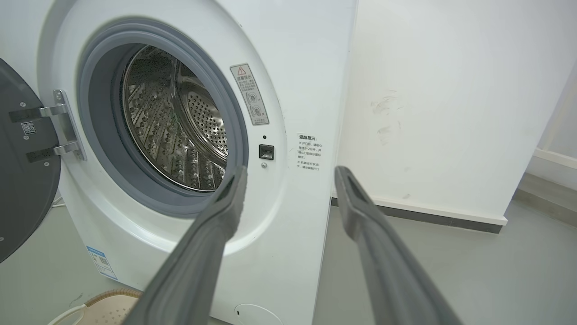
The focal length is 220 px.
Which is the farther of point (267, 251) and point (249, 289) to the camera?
point (249, 289)

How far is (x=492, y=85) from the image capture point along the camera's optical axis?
0.674m

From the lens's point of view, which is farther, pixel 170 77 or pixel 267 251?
pixel 170 77

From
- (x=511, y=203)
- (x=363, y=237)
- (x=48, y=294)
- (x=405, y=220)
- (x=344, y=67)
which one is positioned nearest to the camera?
(x=363, y=237)

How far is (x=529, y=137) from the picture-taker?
0.692 m

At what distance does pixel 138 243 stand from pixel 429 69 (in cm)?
96.0

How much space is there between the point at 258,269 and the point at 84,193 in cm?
41.0

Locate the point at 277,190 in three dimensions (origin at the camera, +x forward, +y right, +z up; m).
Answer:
(0.341, -0.015, -0.046)

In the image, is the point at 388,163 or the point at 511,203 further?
the point at 511,203

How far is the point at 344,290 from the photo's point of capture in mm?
633

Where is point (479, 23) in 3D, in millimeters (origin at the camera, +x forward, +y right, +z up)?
(626, 574, 405)

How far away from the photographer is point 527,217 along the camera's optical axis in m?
0.923

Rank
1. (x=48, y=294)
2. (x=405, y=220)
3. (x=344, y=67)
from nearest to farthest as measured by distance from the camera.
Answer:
(x=344, y=67), (x=48, y=294), (x=405, y=220)

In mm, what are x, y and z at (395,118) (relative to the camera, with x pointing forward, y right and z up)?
(801, 393, 150)

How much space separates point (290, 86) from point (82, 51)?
1.180ft

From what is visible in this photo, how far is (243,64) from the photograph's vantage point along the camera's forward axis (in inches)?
11.12

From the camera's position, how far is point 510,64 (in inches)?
25.16

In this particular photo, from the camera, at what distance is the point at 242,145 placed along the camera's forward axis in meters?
0.330

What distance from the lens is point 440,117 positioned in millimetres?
754

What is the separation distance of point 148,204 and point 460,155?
968 mm

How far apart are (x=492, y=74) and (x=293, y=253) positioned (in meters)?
0.815

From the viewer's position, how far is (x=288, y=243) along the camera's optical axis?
36.0 cm

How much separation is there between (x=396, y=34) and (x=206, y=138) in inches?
28.19
